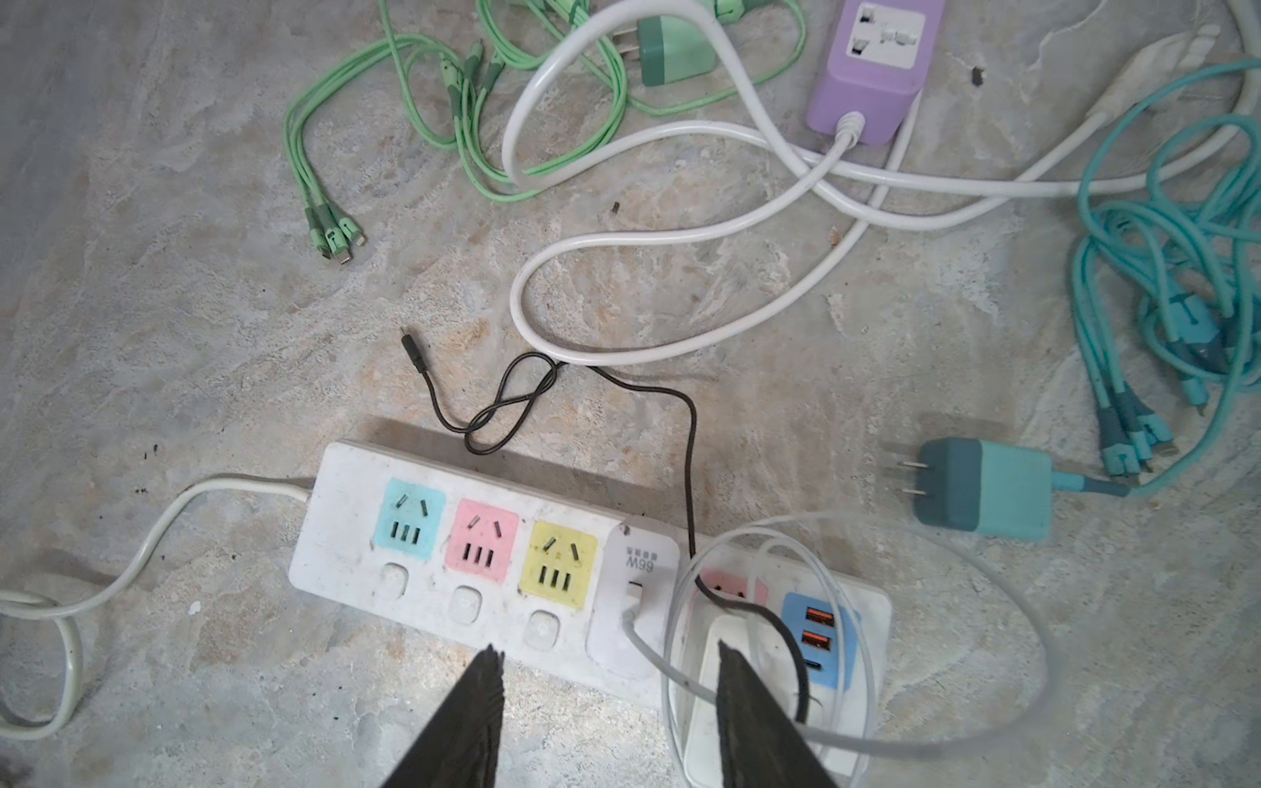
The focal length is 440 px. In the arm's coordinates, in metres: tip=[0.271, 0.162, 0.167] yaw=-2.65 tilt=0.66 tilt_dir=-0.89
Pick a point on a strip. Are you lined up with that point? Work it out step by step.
Strip: pixel (356, 546)
Where the gripper would land if lowered vertically: (630, 606)
Error right in the image ≈ -0.151 m
Error up in the image ≈ 0.016 m
Image right, in the arm's axes = (cos(yaw), sin(yaw)) = (cos(-2.65), sin(-2.65)) = (-0.882, -0.472)
Image up, in the arm's axes = (-sin(yaw), cos(yaw)) = (0.472, -0.882)
Move = error right × image right + error up × image up = -0.151 × (-0.882, -0.472) + 0.016 × (0.472, -0.882) = (0.141, 0.057) m
Goal = tip + move = (0.271, 0.162) + (0.141, 0.057) = (0.412, 0.219) m
Length of the move = √(0.141² + 0.057²) = 0.152 m
Lined up (within 0.02 m)? 0.152 ≥ 0.02, so no
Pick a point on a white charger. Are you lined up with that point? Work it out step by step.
White charger: pixel (638, 593)
Where the gripper would land if lowered vertically: (630, 606)
Error right in the image ≈ 0.004 m
Error up in the image ≈ 0.005 m
Image right, in the arm's axes = (cos(yaw), sin(yaw)) = (cos(-2.65), sin(-2.65)) = (-0.882, -0.472)
Image up, in the arm's axes = (-sin(yaw), cos(yaw)) = (0.472, -0.882)
Move = error right × image right + error up × image up = 0.004 × (-0.882, -0.472) + 0.005 × (0.472, -0.882) = (-0.001, -0.006) m
Goal = tip + move = (0.271, 0.162) + (-0.001, -0.006) = (0.270, 0.156) m
Length of the move = √((-0.001)² + (-0.006)²) = 0.006 m
Lined up (within 0.02 m)? 0.006 < 0.02, so yes
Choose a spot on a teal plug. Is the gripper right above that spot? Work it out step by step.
Teal plug: pixel (982, 488)
Where the gripper would land if lowered vertically: (630, 606)
Error right in the image ≈ 0.161 m
Error up in the image ≈ 0.043 m
Image right, in the arm's axes = (cos(yaw), sin(yaw)) = (cos(-2.65), sin(-2.65)) = (-0.882, -0.472)
Image up, in the arm's axes = (-sin(yaw), cos(yaw)) = (0.472, -0.882)
Move = error right × image right + error up × image up = 0.161 × (-0.882, -0.472) + 0.043 × (0.472, -0.882) = (-0.122, -0.114) m
Goal = tip + move = (0.271, 0.162) + (-0.122, -0.114) = (0.149, 0.048) m
Length of the move = √((-0.122)² + (-0.114)²) = 0.167 m
Lined up (within 0.02 m)? 0.167 ≥ 0.02, so no
